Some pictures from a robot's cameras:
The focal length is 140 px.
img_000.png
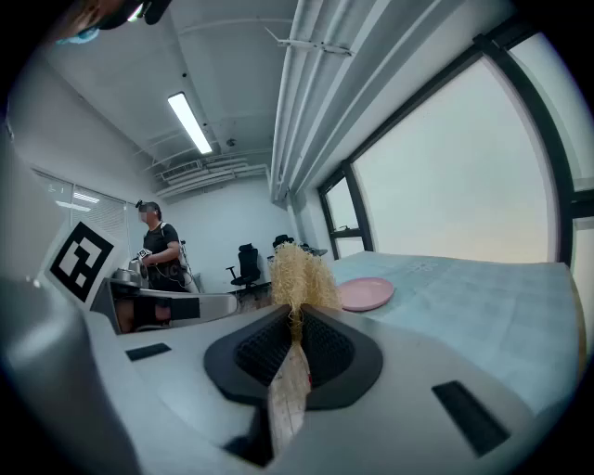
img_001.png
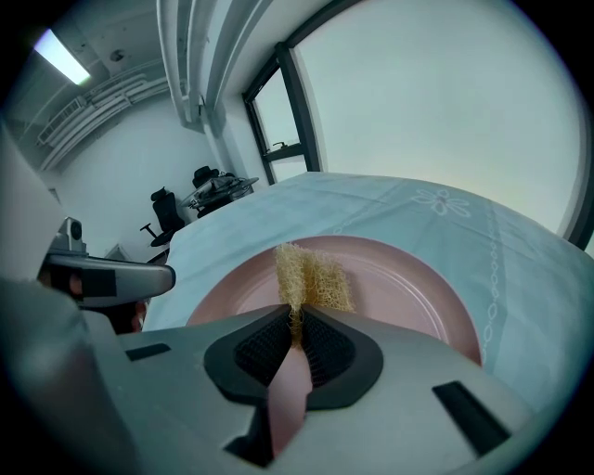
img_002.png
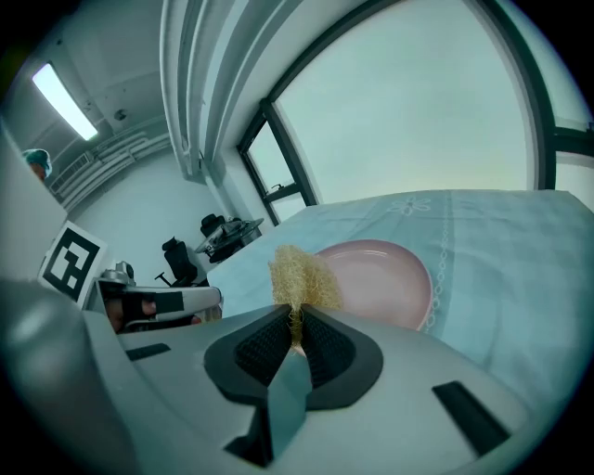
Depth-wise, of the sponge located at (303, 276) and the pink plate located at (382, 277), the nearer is the sponge.
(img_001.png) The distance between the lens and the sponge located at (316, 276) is 0.12m.
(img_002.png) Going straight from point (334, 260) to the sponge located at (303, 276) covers 0.21m.
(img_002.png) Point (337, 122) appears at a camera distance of 0.78m.
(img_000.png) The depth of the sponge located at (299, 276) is 0.12m.
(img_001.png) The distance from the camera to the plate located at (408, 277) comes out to 0.12m.
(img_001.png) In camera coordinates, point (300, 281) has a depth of 0.11m.
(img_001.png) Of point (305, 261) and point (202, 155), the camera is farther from point (202, 155).
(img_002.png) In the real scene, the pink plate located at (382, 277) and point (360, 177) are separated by 0.89m, point to point.
